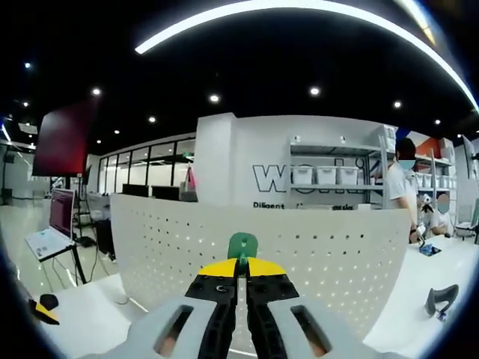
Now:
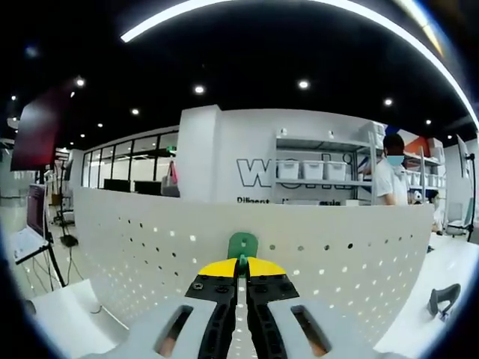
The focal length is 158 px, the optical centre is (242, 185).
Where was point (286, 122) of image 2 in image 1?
[299, 128]
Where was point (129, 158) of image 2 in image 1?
[146, 163]
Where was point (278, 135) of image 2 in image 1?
[291, 142]
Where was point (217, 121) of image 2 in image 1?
[233, 128]
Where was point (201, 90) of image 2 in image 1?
[216, 98]
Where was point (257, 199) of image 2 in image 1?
[273, 203]
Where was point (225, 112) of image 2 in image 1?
[240, 119]
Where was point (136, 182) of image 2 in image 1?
[154, 187]
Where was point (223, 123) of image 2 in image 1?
[238, 130]
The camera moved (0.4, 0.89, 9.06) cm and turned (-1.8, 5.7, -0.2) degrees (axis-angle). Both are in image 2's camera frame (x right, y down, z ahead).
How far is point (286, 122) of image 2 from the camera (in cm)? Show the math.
Same point in image 1: (299, 128)
Lens distortion: too large to triangulate
Estimated depth: about 252.9 cm
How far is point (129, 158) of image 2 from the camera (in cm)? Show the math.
Same point in image 1: (146, 163)
Lens distortion: too large to triangulate
Estimated depth: about 364.7 cm
